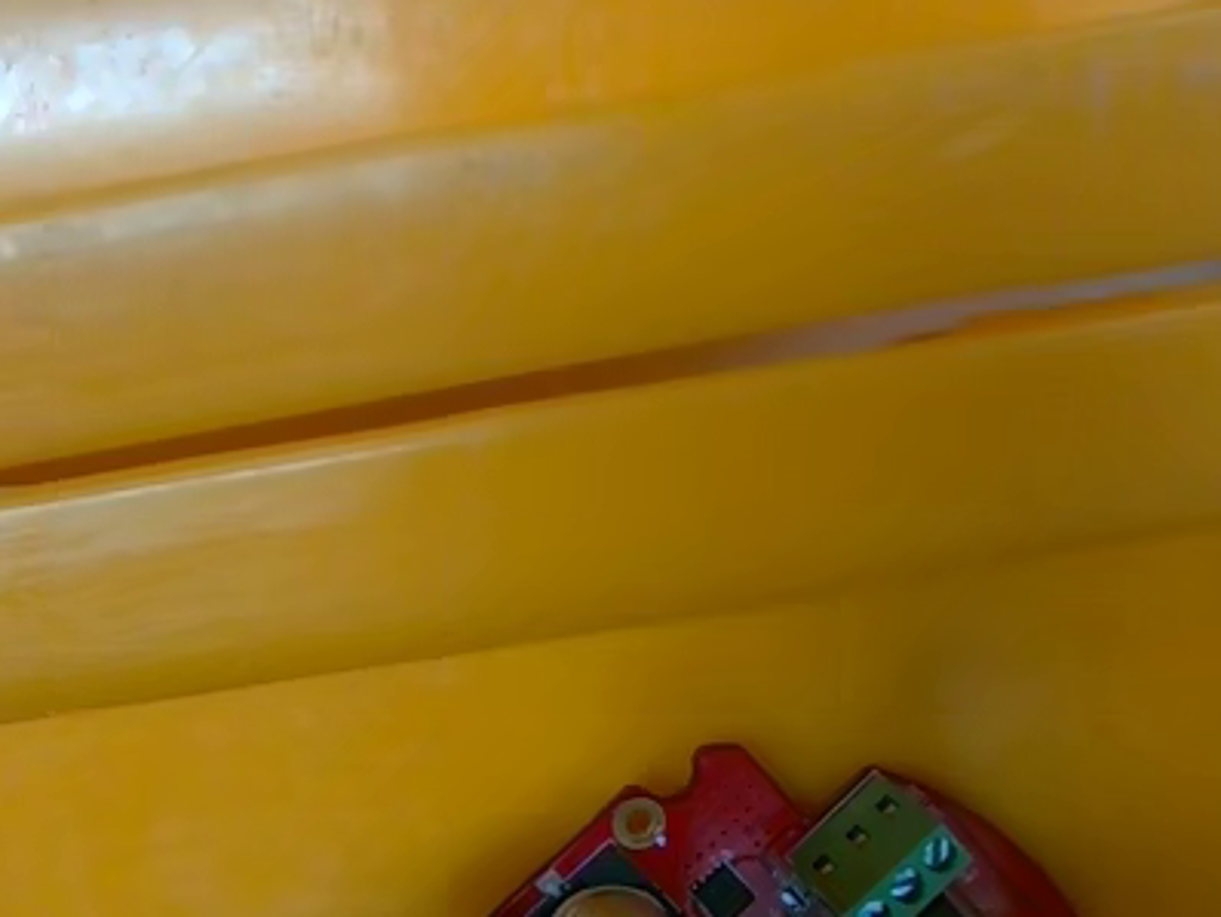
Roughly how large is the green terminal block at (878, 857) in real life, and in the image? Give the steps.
True size ≈ 1.6 cm
Endpoints: (831, 906), (928, 808)
Apparent size = √((928 − 831)² + (906 − 808)²) = 138 px
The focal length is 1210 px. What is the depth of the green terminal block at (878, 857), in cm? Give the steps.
Distance from the camera = focal length × true size ÷ apparent size = 1210 × 1.6 ÷ 138 = 14.0 cm
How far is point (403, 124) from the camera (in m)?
0.133
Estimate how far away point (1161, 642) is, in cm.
14.5
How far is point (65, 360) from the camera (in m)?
0.073
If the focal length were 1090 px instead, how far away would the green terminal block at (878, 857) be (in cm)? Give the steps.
Distance from the camera = focal length × true size ÷ apparent size = 1090 × 1.6 ÷ 138 = 12.6 cm
